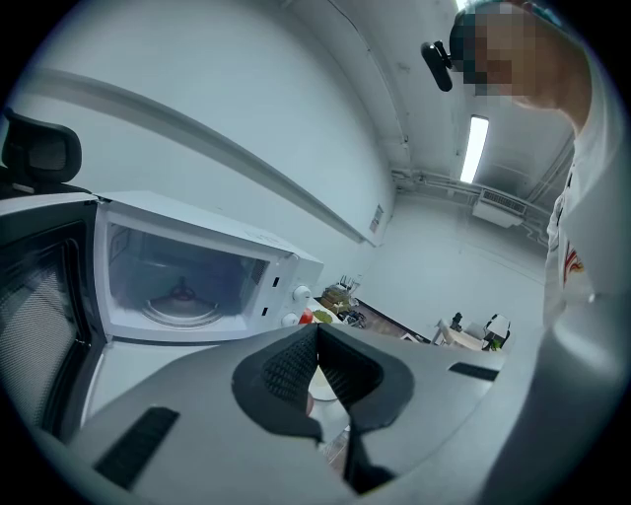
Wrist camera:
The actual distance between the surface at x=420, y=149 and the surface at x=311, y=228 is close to 2.37 metres.
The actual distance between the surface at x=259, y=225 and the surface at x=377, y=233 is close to 2.54 metres.
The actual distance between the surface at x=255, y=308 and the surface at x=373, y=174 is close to 2.65 metres.
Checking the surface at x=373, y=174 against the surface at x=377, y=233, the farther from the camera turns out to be the surface at x=377, y=233.
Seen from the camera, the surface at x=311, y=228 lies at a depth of 1.90 metres.
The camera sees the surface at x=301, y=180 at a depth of 1.37 metres.
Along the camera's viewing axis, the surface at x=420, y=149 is 1.94 metres out.
